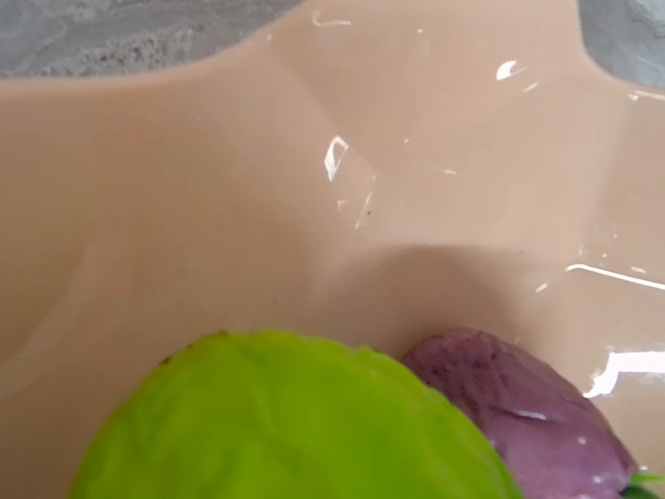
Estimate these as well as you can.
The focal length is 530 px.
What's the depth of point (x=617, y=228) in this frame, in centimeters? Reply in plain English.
From where the picture was taken, point (x=617, y=228) is about 14.7 cm away.
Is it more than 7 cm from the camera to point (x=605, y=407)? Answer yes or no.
yes
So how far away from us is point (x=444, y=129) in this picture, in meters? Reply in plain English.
Point (x=444, y=129) lies at roughly 0.118 m from the camera.
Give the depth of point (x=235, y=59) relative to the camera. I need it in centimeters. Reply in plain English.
From where the picture was taken, point (x=235, y=59) is about 8.3 cm away.
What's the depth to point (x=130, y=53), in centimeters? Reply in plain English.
Point (x=130, y=53) sits 12.5 cm from the camera.
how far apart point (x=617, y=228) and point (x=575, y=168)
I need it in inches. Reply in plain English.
From point (x=617, y=228) to point (x=575, y=168) it is 1.0 in.
